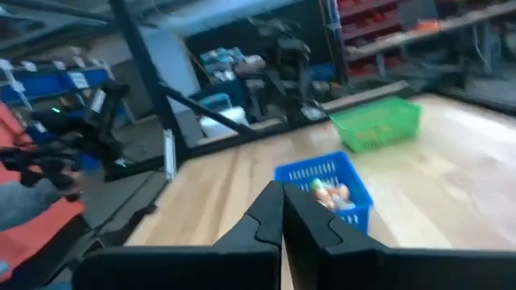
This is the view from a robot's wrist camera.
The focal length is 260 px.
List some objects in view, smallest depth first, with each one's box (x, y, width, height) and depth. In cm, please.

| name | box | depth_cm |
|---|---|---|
| blue plastic basket | [275, 151, 97, 83] | 41.9 |
| green plastic basket | [331, 97, 90, 55] | 48.4 |

